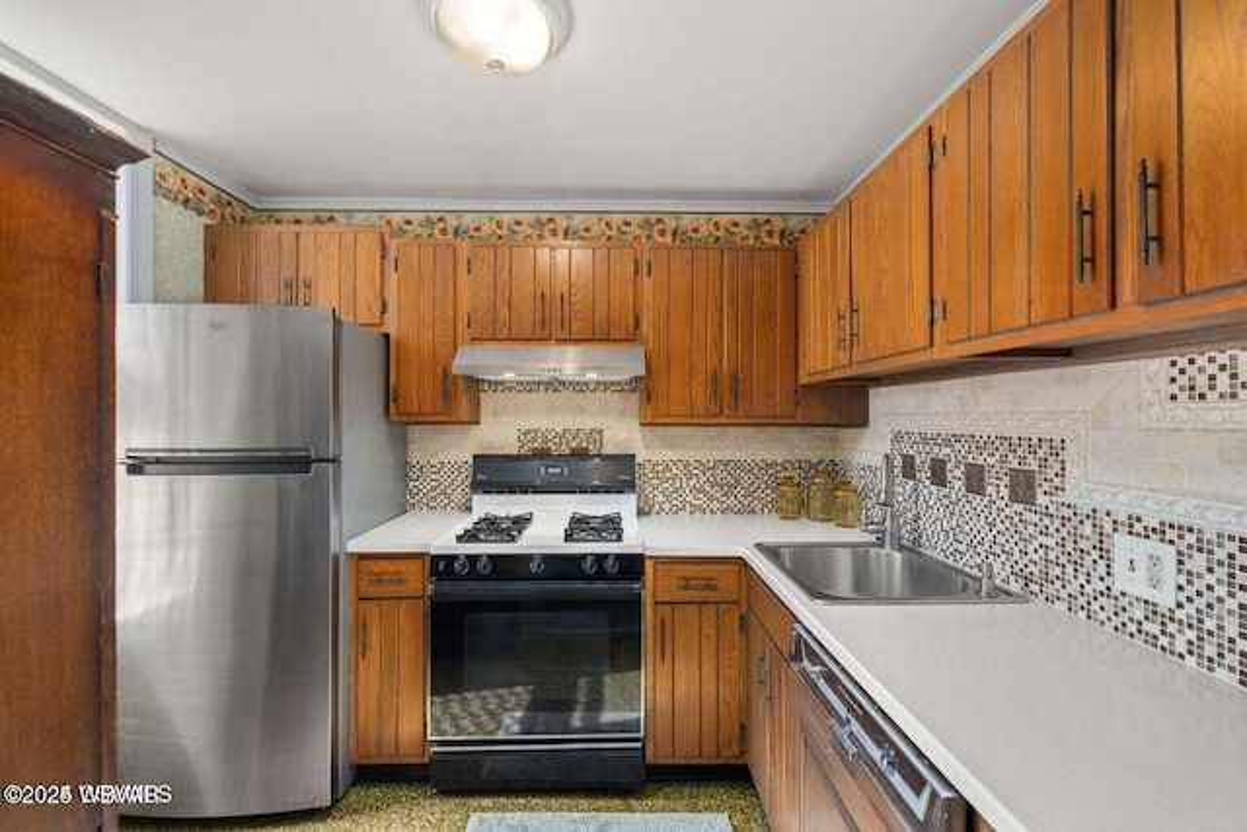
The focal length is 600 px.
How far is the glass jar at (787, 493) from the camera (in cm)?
279.7
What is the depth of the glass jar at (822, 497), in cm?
277.3
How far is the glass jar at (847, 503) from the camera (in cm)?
261.5
